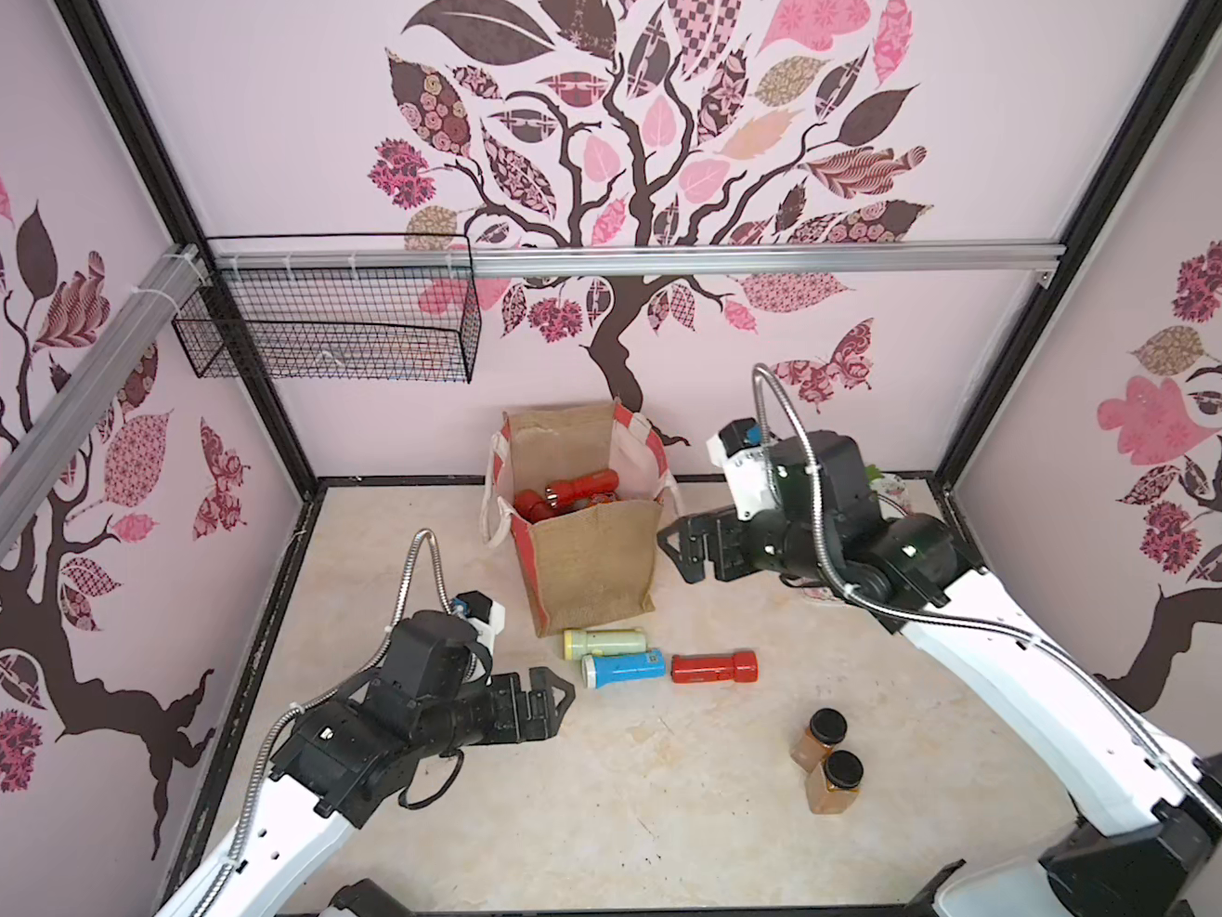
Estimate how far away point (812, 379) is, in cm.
115.1
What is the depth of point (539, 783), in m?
0.887
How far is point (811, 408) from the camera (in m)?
1.189
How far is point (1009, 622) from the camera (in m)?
0.466
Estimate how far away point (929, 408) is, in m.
1.199
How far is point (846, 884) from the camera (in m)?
0.812
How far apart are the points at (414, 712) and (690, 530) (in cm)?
28.7
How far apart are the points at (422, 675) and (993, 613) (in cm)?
41.8
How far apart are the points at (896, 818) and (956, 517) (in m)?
0.619
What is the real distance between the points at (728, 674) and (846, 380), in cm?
56.3
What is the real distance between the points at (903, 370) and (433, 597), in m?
0.910
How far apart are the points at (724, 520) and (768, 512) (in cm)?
4.4
